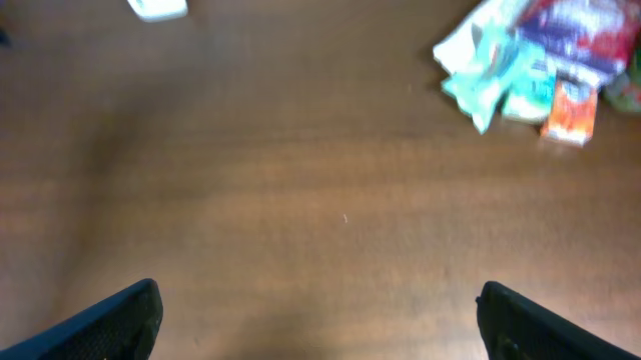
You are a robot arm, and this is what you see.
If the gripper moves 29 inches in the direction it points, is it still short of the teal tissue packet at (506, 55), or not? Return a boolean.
false
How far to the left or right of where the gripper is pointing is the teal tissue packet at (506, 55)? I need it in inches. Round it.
right 9
